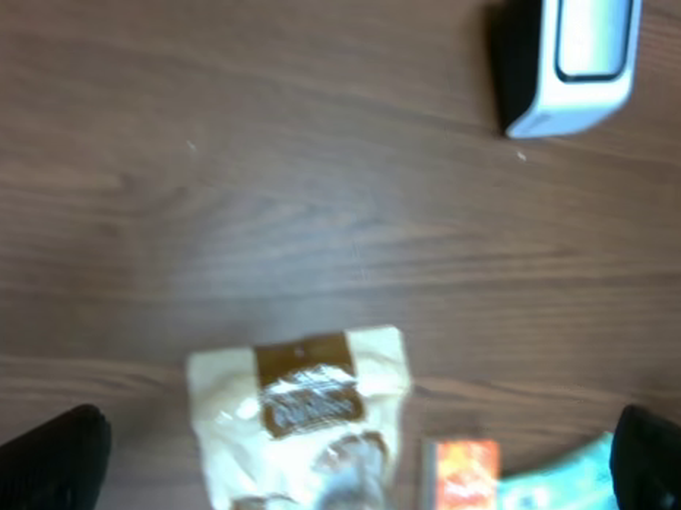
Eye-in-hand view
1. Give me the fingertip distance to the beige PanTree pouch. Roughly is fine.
23 cm
